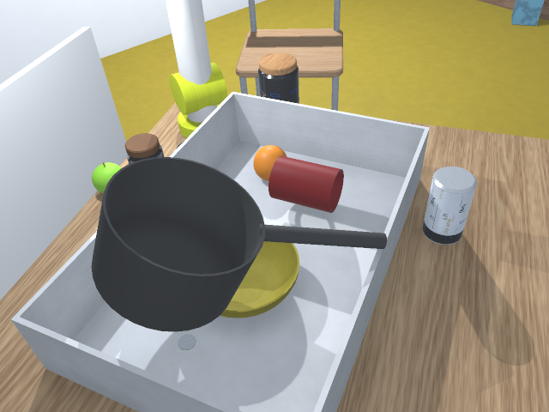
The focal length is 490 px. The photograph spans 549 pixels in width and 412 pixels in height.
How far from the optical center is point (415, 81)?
9.092ft

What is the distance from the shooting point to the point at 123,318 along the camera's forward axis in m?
0.755

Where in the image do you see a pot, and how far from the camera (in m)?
[185,238], 0.720 m

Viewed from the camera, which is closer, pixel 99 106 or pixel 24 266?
pixel 24 266

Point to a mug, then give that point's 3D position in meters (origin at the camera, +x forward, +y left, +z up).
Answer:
(306, 184), at (0.818, -0.053, 0.036)

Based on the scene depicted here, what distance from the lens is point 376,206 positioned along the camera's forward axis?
0.909 m

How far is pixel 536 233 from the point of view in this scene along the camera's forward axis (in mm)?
841

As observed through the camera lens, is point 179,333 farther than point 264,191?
No

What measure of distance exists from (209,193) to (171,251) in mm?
97

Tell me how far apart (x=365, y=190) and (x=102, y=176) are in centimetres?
50.3

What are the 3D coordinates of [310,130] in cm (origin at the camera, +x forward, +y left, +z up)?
(98.7, -7.3, 15.2)

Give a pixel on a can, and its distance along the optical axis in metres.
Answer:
(449, 204), 0.771 metres

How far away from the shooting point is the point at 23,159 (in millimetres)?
1094

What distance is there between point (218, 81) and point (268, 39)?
1.255 metres

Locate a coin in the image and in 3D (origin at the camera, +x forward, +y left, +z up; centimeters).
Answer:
(186, 342), at (71.6, 12.8, -19.7)

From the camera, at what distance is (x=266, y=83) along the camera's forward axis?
3.422 feet

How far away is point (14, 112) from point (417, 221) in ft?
2.803

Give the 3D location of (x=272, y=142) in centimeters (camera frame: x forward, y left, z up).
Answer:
(105.2, 0.5, 13.4)

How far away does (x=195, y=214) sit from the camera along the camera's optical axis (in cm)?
72.9

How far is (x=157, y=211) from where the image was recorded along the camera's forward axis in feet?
2.364

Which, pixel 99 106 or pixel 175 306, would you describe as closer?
pixel 175 306
